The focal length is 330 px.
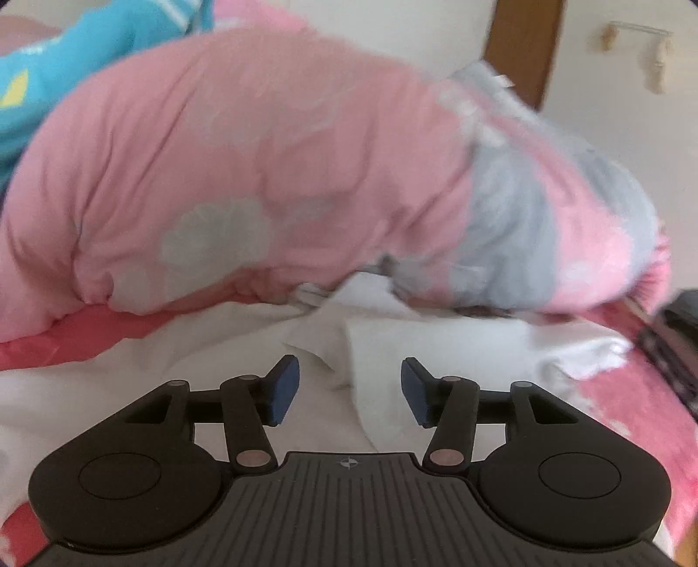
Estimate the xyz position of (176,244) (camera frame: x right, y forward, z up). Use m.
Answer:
(-0.133, 0.223, 0.033)

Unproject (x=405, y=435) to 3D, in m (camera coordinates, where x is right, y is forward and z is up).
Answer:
(0.041, 0.225, -0.111)

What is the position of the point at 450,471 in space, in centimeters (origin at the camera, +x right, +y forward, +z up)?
(2.1, 5.9, -3.9)

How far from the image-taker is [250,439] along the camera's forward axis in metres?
0.067

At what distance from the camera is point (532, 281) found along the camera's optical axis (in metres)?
0.333

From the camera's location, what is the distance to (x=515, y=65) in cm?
167.6

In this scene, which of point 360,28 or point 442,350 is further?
point 360,28

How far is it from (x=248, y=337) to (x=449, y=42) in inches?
105.42

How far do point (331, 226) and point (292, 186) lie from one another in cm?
5.8

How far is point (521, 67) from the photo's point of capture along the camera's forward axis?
5.361ft

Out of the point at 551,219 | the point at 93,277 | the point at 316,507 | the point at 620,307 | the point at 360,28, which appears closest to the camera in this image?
the point at 316,507

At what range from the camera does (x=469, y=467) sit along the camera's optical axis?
61 millimetres

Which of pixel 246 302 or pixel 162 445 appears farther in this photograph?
pixel 246 302

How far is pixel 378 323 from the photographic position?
0.286 meters

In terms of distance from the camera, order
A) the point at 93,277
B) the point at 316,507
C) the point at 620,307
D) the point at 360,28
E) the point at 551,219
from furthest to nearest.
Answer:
the point at 360,28 → the point at 620,307 → the point at 551,219 → the point at 93,277 → the point at 316,507

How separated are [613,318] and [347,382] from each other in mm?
578

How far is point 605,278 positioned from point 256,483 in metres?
0.497

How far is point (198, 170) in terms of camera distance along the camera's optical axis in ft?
0.650

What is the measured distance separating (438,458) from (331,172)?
0.711 feet

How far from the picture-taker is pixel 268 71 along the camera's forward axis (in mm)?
198

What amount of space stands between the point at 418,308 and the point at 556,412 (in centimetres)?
30.8

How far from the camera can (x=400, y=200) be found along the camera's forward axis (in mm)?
267

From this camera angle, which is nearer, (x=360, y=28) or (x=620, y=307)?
(x=620, y=307)
